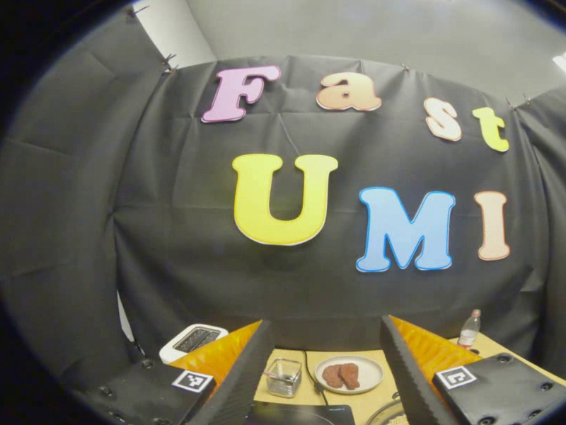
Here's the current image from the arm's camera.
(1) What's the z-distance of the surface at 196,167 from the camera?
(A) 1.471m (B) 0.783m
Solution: B
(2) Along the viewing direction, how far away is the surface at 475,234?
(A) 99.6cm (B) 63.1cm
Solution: B
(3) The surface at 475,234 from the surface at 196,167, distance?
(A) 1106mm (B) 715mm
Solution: A
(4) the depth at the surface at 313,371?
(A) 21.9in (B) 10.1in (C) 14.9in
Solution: A
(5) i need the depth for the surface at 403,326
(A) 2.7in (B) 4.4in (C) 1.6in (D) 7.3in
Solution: B
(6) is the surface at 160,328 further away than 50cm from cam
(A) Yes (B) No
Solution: A
